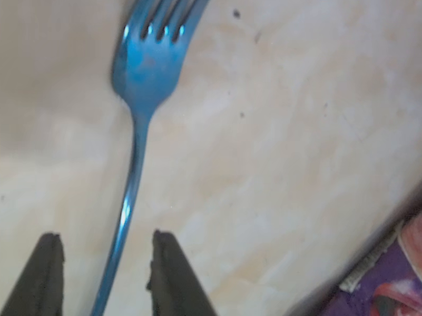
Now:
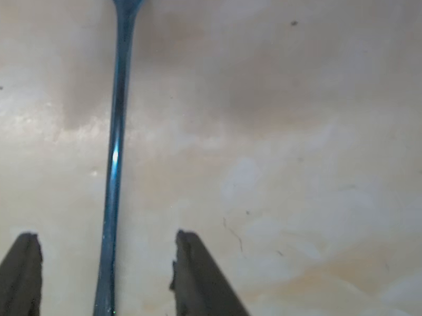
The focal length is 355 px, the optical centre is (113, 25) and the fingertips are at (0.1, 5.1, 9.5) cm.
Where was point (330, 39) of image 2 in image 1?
[259, 123]
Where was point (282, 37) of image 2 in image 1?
[233, 124]
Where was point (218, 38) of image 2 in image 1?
[195, 127]
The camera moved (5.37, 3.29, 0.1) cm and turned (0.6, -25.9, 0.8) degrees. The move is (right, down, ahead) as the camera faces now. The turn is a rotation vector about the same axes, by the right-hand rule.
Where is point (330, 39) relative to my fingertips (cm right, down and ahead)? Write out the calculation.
Match in image 1: (259, 123)
Lens distortion: small
Corrected for the turn = (259, 123) rotated by (-0.6, 25.9, -0.8) degrees = (514, 162)
Disparity in x = 514 - 330 = 184 px
Pixels from centre = 514 - 113 = 401 px
Depth = (focal length · move right - pixels from centre · move ahead) / disparity = (355 · 5.37 - 401 · 0.1) / 184 = (1906.35 - 40.1) / 184 = 1866.25 / 184 = 10.1 cm
Right of the camera = (x - centre x) · depth / focal length = (330 - 113) · 10.1 / 355 = 6.2 cm
Down from the camera = (y - centre y) · depth / focal length = (39 - 25) · 10.1 / 355 = 0.4 cm
From the fingertips = (right, down, depth) - fingertips = (6.2, 0.4, 10.1) - (0.1, 5.1, 9.5) = (6.1, -4.7, 0.6) cm
Between the fingers? no
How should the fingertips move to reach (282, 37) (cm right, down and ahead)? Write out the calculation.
Match in image 1: (233, 124)
Lens distortion: small
Corrected for the turn = (233, 124) rotated by (-0.6, 25.9, -0.8) degrees = (466, 158)
Disparity in x = 466 - 282 = 184 px
Pixels from centre = 466 - 113 = 353 px
Depth = (focal length · move right - pixels from centre · move ahead) / disparity = (355 · 5.37 - 353 · 0.1) / 184 = (1906.35 - 35.3) / 184 = 1871.05 / 184 = 10.2 cm
Right of the camera = (x - centre x) · depth / focal length = (282 - 113) · 10.2 / 355 = 4.9 cm
Down from the camera = (y - centre y) · depth / focal length = (37 - 25) · 10.2 / 355 = 0.3 cm
From the fingertips = (right, down, depth) - fingertips = (4.9, 0.3, 10.2) - (0.1, 5.1, 9.5) = (4.8, -4.8, 0.7) cm
Between the fingers? no
